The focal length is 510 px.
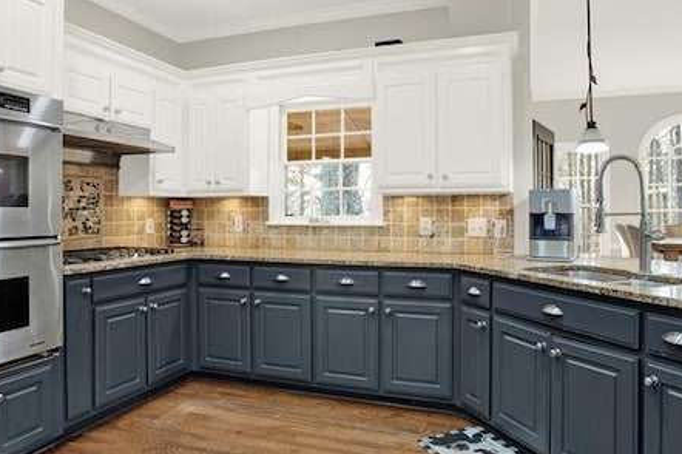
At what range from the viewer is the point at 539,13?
13.7 feet

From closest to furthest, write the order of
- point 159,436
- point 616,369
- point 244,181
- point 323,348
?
point 616,369, point 159,436, point 323,348, point 244,181

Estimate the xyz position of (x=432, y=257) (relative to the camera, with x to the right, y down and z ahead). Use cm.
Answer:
(61, 20, 341)

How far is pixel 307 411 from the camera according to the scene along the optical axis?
10.5 feet

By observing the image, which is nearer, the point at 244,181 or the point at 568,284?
the point at 568,284

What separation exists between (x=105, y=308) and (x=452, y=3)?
2947mm

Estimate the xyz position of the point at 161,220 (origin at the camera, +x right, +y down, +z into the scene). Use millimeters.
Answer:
(-1527, -62, 4426)

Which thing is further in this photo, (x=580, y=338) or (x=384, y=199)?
(x=384, y=199)

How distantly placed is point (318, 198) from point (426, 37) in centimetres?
149

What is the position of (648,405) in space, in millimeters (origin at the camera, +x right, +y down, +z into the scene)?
(1147, 662, 1901)

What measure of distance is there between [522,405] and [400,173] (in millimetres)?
1685

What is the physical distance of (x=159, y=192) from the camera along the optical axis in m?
4.03

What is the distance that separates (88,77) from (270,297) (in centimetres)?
186

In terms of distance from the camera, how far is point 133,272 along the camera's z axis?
318 cm

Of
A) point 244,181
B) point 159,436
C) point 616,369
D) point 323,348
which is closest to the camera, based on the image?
point 616,369

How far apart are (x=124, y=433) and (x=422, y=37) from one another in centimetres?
322

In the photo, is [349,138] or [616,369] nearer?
[616,369]

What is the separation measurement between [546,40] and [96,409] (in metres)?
4.86

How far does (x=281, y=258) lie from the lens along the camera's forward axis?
135 inches

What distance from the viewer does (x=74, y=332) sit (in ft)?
9.20

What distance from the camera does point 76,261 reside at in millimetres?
3035

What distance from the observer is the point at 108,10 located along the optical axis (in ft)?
12.6

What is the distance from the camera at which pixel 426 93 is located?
346 centimetres
